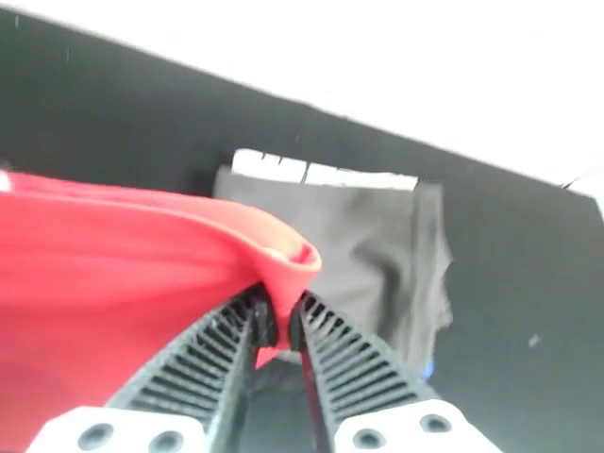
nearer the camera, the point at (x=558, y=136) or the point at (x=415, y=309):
the point at (x=415, y=309)
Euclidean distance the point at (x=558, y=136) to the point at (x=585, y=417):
302 millimeters
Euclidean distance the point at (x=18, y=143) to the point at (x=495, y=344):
437 millimeters
